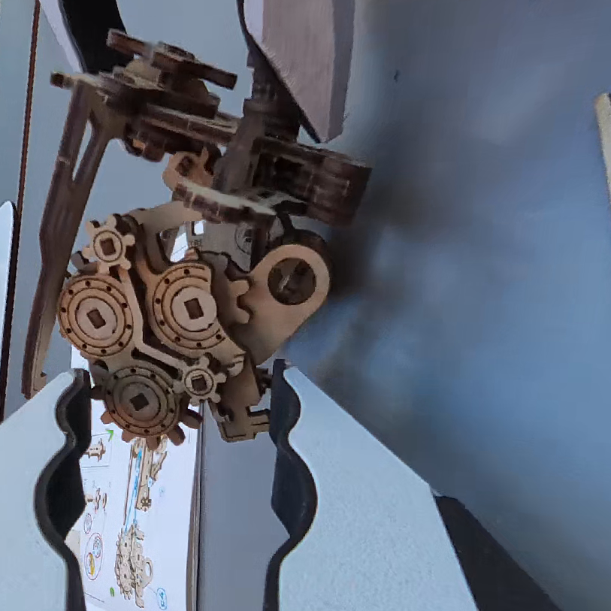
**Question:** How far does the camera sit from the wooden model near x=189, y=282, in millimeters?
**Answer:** I'd say 131mm.

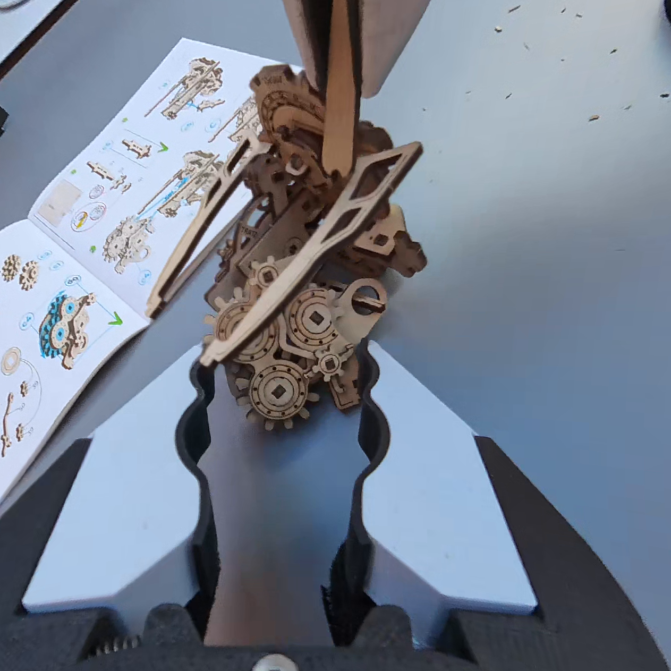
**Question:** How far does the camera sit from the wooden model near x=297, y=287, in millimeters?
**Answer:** I'd say 112mm.

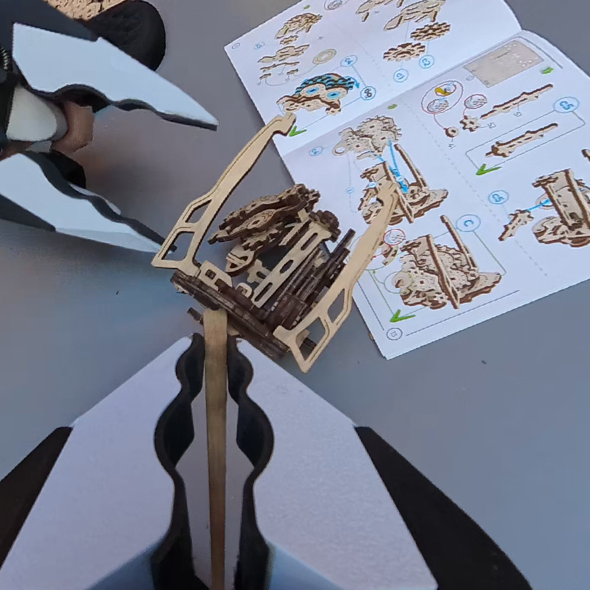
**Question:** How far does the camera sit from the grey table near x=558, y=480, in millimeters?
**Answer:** I'd say 161mm.

